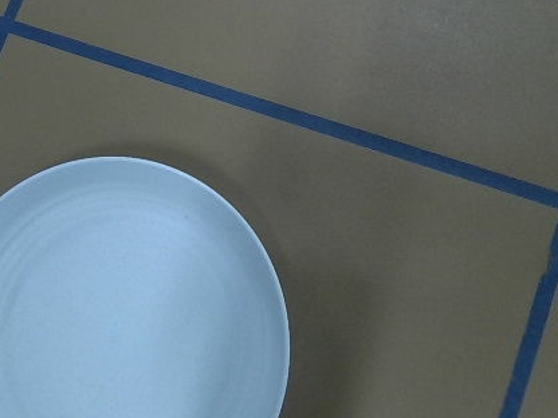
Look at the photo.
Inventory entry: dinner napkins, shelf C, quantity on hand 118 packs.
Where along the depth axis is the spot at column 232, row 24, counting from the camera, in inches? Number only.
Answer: 16.5
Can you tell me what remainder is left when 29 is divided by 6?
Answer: 5
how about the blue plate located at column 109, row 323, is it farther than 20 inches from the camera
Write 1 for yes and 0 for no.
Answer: 0
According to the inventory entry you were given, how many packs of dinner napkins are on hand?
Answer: 118 packs
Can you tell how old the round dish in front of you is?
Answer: No, I can't tell its age from the photo.
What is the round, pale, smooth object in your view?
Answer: A plate
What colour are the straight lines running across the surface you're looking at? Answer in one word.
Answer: Blue
